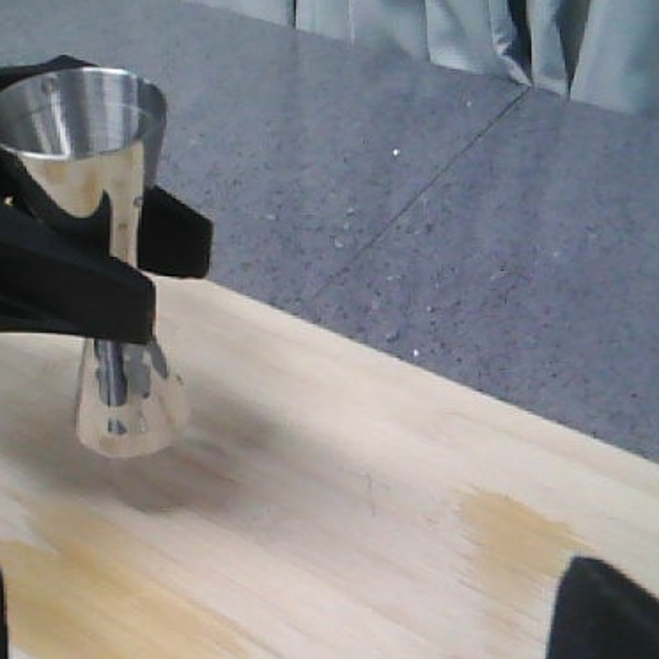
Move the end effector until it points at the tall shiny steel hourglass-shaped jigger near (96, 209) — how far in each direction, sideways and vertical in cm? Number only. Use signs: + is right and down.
[-4.9, -3.5]
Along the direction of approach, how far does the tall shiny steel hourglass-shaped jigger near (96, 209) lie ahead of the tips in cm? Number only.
12.5
